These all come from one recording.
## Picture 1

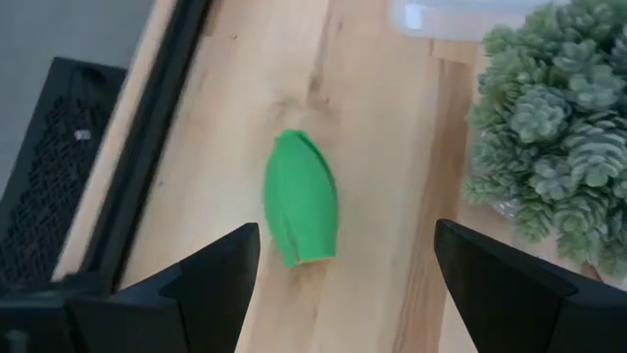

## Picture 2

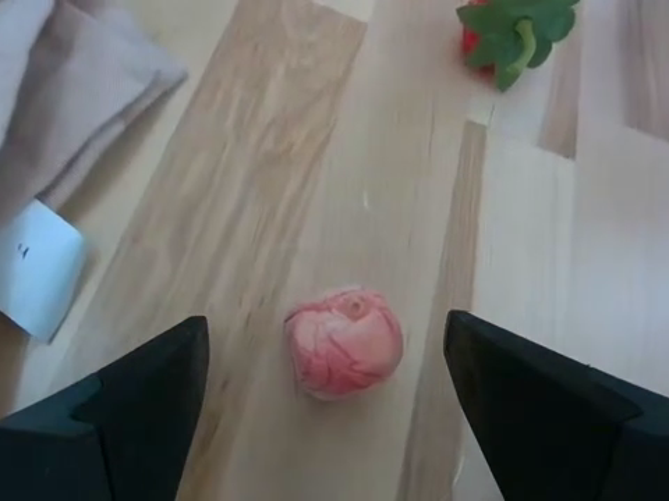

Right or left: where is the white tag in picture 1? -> right
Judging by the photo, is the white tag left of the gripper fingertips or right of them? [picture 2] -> left
